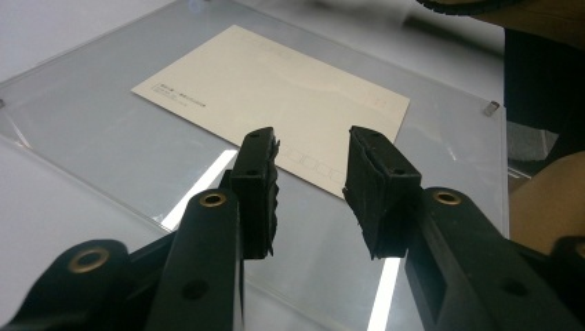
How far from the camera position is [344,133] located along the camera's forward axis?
227 millimetres

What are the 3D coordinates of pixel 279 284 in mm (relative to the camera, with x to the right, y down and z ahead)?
(-7, 59, 148)

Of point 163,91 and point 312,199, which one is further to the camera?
point 163,91

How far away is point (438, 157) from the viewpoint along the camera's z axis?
0.23 metres

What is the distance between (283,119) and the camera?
0.739ft

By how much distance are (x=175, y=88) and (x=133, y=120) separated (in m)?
0.04

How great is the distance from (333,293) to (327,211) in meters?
0.05

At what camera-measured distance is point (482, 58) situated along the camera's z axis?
0.36m

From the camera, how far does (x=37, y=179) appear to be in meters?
0.16

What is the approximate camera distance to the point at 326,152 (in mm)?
210

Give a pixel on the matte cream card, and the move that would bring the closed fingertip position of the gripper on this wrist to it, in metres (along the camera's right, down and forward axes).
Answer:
(276, 104), offset (-0.017, -0.044, 0.127)

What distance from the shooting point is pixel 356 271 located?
15.9 centimetres

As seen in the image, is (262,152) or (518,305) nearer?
(518,305)

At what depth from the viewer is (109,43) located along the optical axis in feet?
0.81

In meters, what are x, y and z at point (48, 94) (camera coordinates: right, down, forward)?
(-0.165, -0.048, 0.201)

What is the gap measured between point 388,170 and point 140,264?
0.07 m

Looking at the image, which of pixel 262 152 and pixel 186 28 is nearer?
pixel 262 152

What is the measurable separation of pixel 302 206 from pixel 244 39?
7.42 inches
